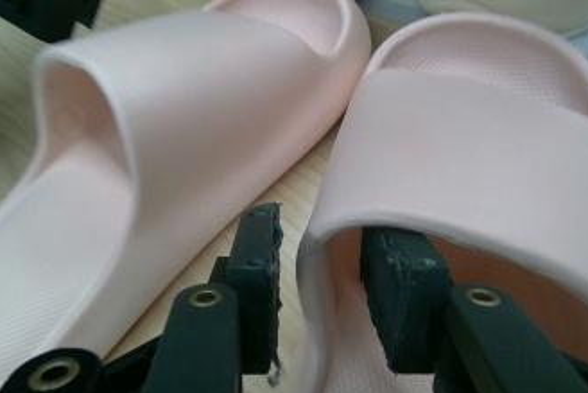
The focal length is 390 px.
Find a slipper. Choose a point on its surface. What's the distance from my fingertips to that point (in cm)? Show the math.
Where the fingertips would meet: at (320, 237), depth ~ 11.2 cm
Slipper: at (190, 99), depth ~ 13.9 cm
Ahead = object depth - fingertip depth = 13.9 - 11.2 = 2.7 cm
Right of the fingertips ~ -4.4 cm
Down from the fingertips ~ -4.8 cm
Straight-line distance = sqrt(ahead**2 + right**2 + down**2) = sqrt(2.7**2 + (-4.4)**2 + (-4.8)**2) = 7.0 cm
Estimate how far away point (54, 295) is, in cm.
16.3
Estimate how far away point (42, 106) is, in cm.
17.2
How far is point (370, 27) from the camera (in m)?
0.22
